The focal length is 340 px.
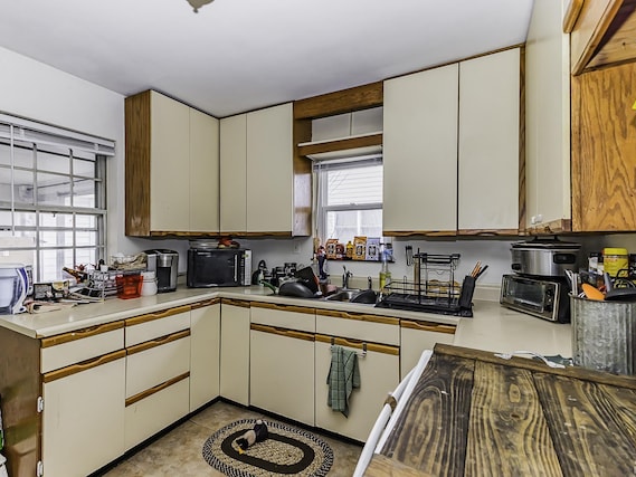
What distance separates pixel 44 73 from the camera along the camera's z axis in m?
2.09

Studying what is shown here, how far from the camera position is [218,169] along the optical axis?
3095 millimetres

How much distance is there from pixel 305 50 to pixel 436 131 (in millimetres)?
952

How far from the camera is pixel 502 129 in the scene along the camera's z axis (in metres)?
2.03

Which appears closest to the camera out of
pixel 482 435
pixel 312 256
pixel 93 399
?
pixel 482 435

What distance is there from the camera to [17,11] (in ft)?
5.26

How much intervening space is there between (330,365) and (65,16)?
2393mm

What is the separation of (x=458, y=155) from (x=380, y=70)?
30.2 inches

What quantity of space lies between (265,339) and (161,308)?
731 mm

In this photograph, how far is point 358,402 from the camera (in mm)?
2100

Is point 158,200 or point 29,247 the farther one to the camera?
point 158,200

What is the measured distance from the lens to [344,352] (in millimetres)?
2120

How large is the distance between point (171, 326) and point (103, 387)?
0.50 metres

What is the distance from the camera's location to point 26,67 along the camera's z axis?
2.01 m

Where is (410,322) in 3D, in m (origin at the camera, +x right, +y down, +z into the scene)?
(0.53, 0.48, 1.98)

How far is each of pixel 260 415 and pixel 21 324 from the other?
158 centimetres

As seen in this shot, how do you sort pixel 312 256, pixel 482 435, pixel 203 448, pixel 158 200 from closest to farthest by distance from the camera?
pixel 482 435 → pixel 203 448 → pixel 158 200 → pixel 312 256

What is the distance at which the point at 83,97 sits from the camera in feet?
7.59

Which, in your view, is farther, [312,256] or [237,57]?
[312,256]

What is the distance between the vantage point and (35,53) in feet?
6.46

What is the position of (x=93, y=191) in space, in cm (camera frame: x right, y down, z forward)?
(-172, -36, 254)

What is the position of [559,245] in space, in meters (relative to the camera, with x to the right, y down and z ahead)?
(1.27, 0.04, 1.86)

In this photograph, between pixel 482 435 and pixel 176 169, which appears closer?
pixel 482 435
